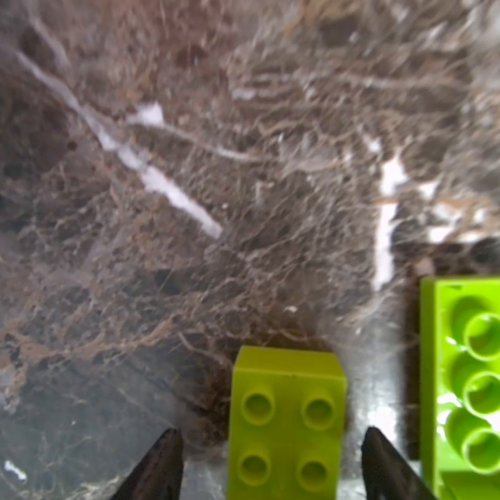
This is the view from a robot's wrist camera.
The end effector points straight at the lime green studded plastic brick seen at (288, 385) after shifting 0.2 inches right and 1.1 inches up.
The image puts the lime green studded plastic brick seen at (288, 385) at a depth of 3.1 inches.
